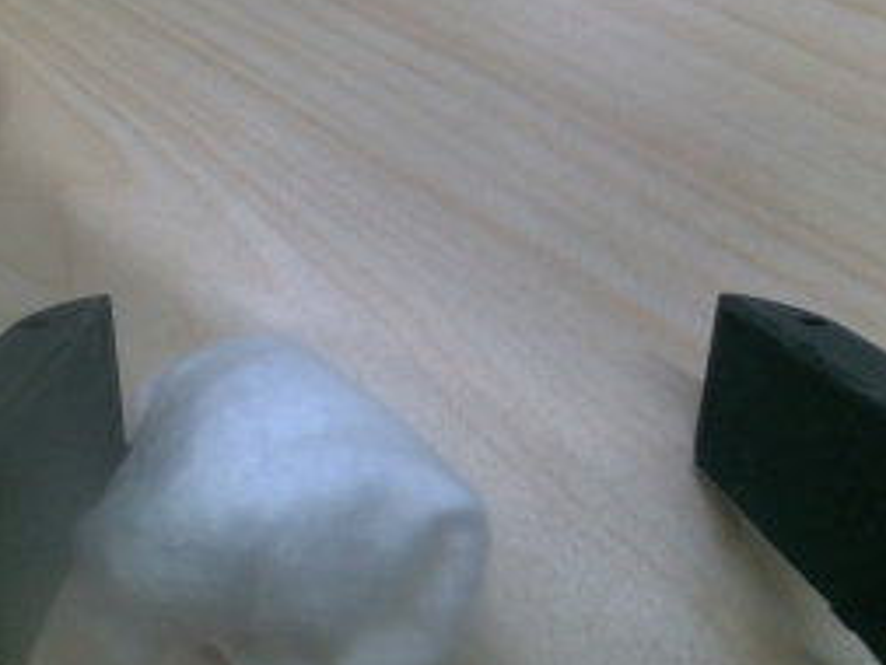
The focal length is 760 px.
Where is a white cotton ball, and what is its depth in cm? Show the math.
Pixel: (285, 533)
Edge pixels: (230, 659), (359, 394)
Apparent size = sqrt((359 - 230)^2 + (659 - 394)^2) = 295 px
Actual size ≈ 3.2 cm
Depth = focal length * actual size / apparent size = 760 * 3.2 / 295 = 8.2 cm
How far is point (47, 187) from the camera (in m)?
0.149
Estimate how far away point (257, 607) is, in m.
0.080
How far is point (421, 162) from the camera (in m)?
0.137
